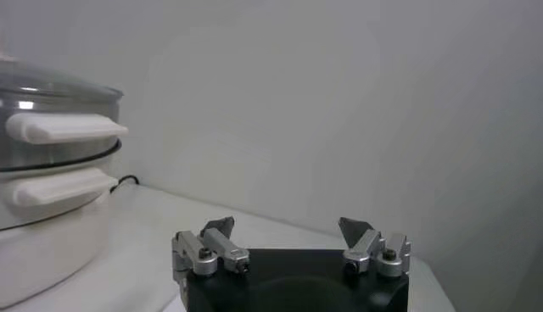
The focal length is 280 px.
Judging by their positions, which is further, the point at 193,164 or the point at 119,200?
the point at 193,164

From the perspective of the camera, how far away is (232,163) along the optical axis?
584mm

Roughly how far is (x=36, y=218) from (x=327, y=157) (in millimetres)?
435

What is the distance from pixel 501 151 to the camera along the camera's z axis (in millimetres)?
477

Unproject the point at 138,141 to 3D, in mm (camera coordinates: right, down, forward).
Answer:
(-308, -36, 628)

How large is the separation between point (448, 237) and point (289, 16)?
511 mm

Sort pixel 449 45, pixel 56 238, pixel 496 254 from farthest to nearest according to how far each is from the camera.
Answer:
1. pixel 496 254
2. pixel 449 45
3. pixel 56 238

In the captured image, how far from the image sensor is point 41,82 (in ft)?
0.814

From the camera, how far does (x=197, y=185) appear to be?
61.0 cm

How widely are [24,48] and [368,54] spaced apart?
80.2 centimetres

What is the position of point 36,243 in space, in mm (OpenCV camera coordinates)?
(-236, 85, 272)

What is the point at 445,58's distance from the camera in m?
0.468

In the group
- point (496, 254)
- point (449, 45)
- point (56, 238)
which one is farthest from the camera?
point (496, 254)

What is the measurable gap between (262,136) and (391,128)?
244mm

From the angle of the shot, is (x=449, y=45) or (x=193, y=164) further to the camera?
(x=193, y=164)

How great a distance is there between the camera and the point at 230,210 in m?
0.587

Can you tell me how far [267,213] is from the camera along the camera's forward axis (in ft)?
1.915

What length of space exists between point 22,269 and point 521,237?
727 mm

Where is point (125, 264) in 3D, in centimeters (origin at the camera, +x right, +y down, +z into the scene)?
(-19.9, 14.3, 36.9)

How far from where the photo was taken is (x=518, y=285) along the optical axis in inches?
20.23

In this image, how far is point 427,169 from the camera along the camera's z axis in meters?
0.506

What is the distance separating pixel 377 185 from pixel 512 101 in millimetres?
257
